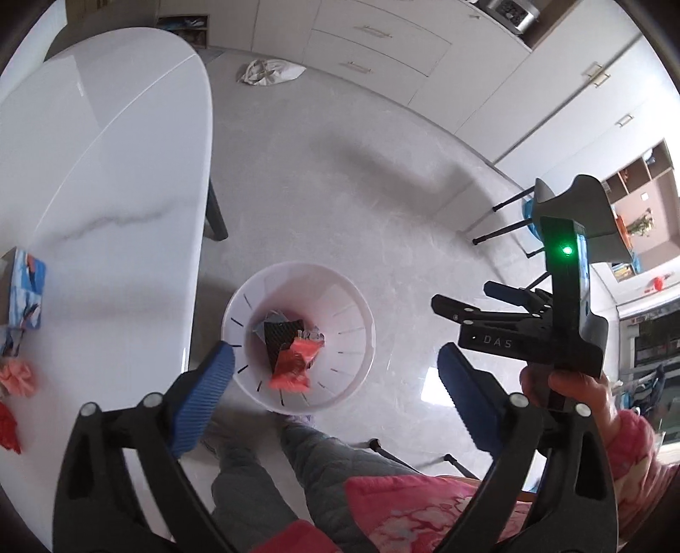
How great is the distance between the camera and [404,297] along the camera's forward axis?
1.06 metres

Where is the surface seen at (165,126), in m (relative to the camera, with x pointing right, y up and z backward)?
(-0.163, 0.144, -0.178)

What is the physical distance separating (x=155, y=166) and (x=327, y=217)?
90.5 cm

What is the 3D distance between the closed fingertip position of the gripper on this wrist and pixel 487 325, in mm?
119

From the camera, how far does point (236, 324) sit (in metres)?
0.38

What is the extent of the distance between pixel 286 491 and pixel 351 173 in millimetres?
1371

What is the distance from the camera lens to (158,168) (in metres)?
0.17

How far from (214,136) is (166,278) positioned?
1.18 m

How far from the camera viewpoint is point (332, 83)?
133.6 centimetres

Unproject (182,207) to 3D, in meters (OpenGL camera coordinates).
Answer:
(-0.115, 0.053, -0.167)

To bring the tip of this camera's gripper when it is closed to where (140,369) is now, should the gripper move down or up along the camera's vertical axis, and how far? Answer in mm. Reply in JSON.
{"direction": "down", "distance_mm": 25}

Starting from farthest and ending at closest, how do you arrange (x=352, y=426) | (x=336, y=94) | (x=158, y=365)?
(x=336, y=94) → (x=352, y=426) → (x=158, y=365)

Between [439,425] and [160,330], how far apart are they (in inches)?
45.65

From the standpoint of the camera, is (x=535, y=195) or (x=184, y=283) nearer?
(x=184, y=283)

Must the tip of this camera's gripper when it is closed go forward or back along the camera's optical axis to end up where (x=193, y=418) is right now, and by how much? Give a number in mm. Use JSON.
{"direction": "back", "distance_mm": 58}

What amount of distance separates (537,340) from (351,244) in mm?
937

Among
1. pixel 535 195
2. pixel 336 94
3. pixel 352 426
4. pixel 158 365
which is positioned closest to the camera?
pixel 158 365

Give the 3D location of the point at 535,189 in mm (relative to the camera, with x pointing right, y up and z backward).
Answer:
(1053, 467, -1024)

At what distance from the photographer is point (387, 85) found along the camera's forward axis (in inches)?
51.49

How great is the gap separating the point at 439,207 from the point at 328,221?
0.63 m

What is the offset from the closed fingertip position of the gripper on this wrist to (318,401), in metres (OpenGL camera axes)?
(-0.029, -0.178, -0.287)

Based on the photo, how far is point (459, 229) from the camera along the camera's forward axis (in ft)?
4.17

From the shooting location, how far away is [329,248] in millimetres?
1016

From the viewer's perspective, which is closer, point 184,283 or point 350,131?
point 184,283

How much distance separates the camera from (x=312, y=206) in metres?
1.04

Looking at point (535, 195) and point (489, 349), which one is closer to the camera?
point (489, 349)

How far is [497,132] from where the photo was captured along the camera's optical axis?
51.14 inches
